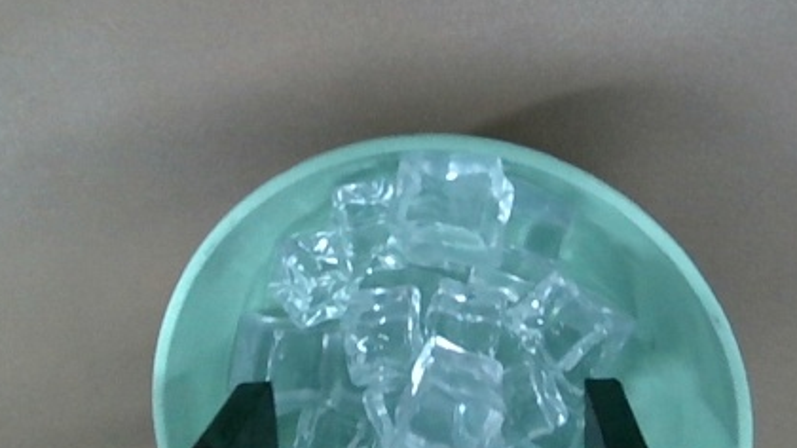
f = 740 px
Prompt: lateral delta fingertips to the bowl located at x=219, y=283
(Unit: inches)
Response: That's 2.0 inches to the left.

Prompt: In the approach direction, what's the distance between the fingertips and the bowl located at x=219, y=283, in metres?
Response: 0.013 metres ahead.

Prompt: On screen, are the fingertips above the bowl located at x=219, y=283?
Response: No.

